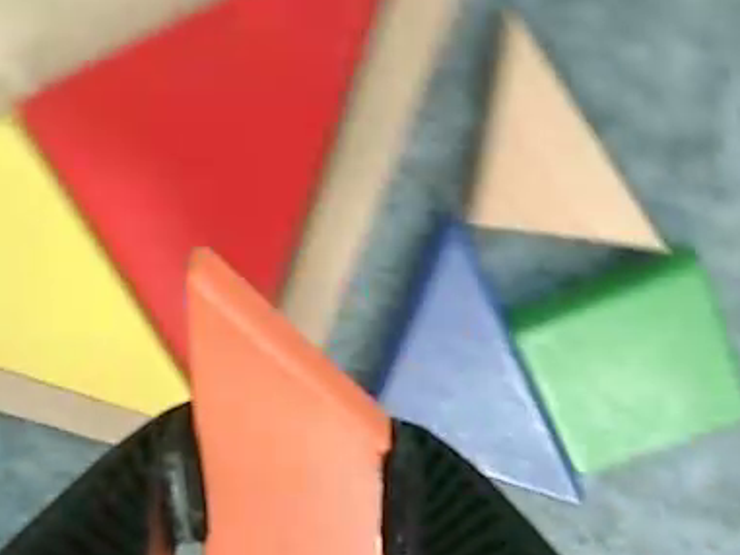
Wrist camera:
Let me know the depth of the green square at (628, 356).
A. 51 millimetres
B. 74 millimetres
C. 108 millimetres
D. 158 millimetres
D
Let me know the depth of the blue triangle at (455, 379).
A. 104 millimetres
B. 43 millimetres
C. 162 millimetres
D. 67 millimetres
C
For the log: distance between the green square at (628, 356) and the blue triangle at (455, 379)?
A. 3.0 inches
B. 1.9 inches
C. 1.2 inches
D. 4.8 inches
C
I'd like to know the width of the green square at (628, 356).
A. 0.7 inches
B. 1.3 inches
B
